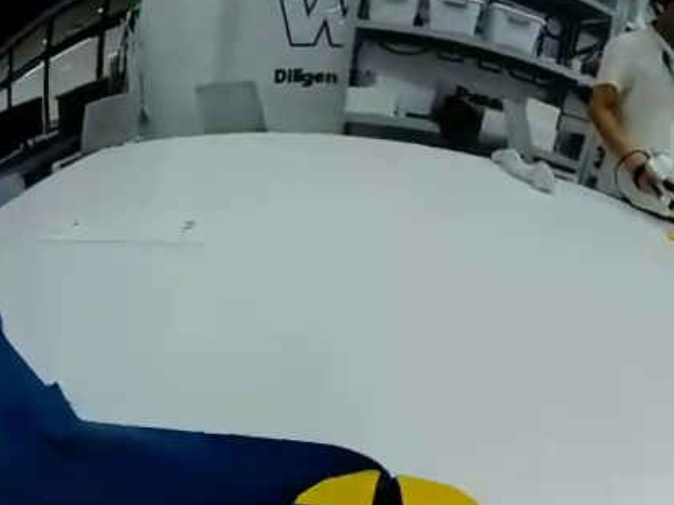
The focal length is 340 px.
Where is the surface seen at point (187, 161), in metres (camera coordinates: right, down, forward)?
(-0.290, -0.187, 0.604)

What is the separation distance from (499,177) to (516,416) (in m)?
0.595

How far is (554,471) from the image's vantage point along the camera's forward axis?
0.118 meters

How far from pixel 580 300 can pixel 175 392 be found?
33.4 centimetres

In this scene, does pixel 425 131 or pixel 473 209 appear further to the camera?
pixel 425 131

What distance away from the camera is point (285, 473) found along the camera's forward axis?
10.6 centimetres

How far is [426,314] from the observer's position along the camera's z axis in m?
0.229

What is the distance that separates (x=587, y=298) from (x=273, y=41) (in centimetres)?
257.7

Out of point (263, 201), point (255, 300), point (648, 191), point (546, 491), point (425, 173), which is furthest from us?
point (648, 191)

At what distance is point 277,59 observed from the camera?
2201mm

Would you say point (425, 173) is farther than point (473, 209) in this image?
Yes

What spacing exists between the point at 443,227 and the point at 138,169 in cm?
57.6

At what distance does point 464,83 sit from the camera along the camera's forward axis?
214.3 centimetres

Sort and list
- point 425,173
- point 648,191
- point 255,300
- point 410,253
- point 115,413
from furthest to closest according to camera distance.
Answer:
point 648,191, point 425,173, point 410,253, point 255,300, point 115,413

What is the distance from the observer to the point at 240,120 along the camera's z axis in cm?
184.2

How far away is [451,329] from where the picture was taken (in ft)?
0.706

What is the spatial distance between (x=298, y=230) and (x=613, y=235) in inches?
20.38

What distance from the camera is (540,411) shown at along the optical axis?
15.3 centimetres

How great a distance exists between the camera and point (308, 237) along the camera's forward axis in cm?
32.4

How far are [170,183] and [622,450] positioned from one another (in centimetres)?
60.1

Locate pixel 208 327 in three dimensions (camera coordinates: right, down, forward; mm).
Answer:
(-85, 46, 208)

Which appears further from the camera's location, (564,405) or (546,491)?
(564,405)

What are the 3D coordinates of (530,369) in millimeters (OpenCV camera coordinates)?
(123, 72, 183)
